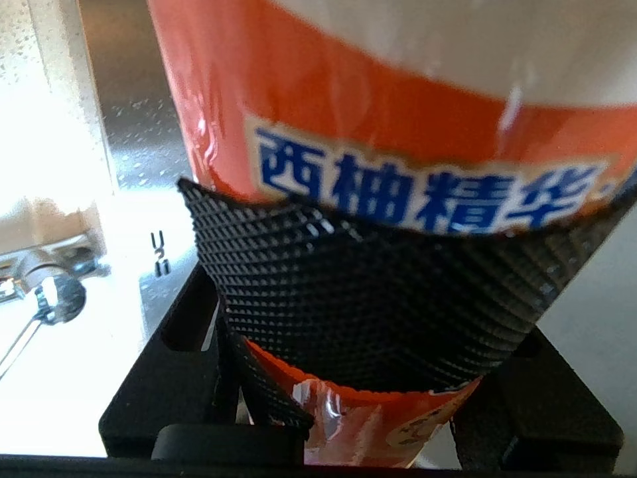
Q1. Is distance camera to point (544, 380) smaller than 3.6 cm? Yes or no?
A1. No

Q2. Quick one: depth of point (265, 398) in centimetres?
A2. 8.7 cm

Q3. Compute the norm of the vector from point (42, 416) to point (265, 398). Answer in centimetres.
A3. 54.9 cm

